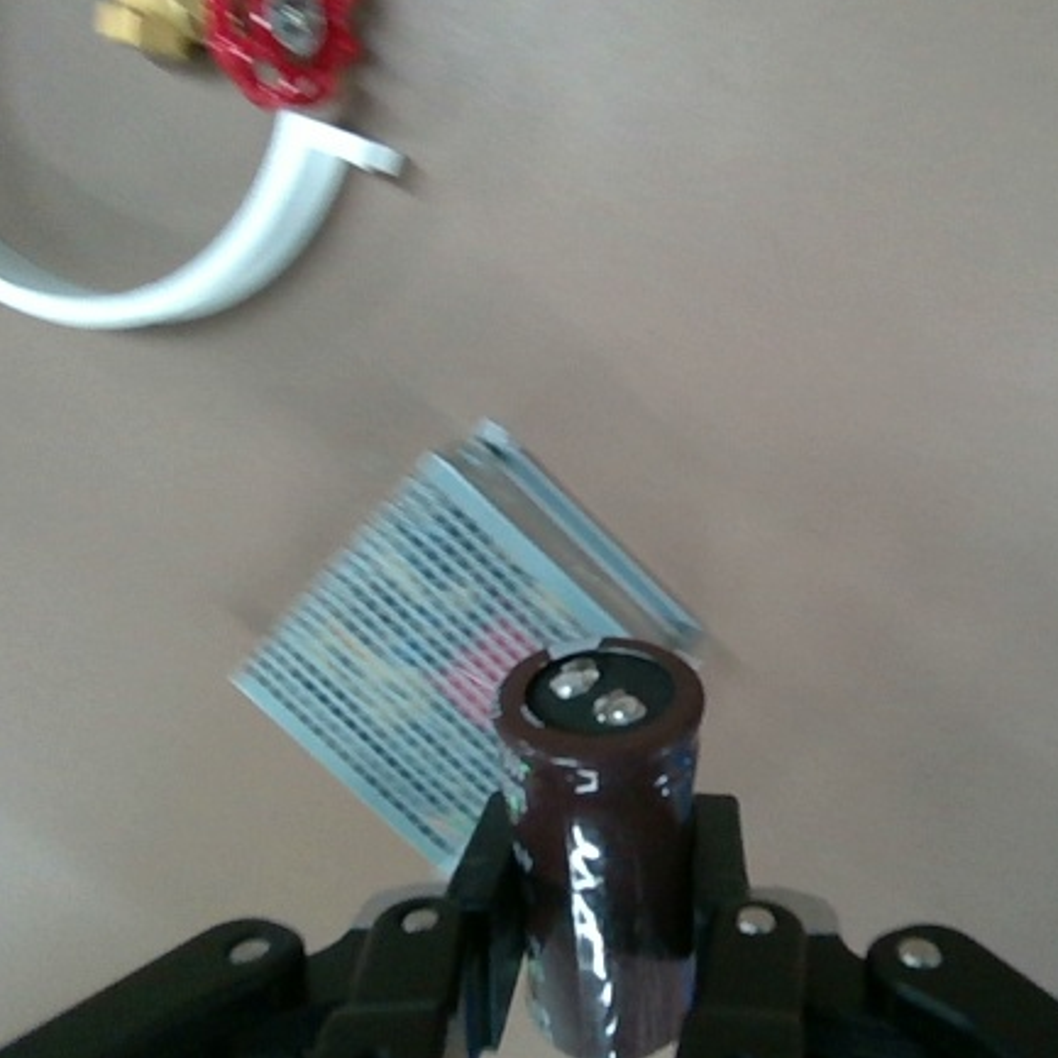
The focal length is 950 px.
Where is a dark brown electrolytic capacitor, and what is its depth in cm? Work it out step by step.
Position in the image: (599, 722)
Edge pixels: (519, 847), (690, 853)
Span in the image = sqrt((690 - 519)^2 + (853 - 847)^2) = 171 px
True span ≈ 2.5 cm
Depth = focal length * true span / span in the image = 950 * 2.5 / 171 = 13.9 cm
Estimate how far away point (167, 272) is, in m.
0.314
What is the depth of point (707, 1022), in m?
0.092
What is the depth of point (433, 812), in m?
0.314
